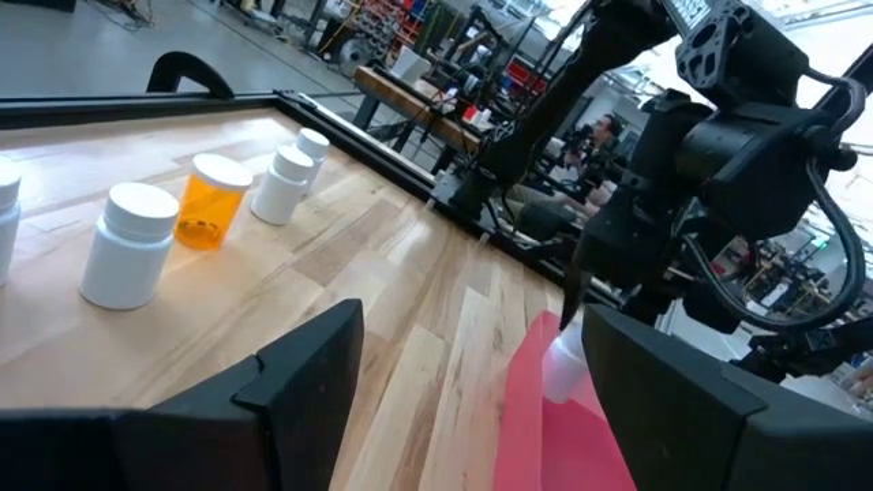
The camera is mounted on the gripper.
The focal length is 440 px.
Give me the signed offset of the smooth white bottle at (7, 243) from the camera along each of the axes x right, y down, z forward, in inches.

(-8.9, -0.1, 9.0)

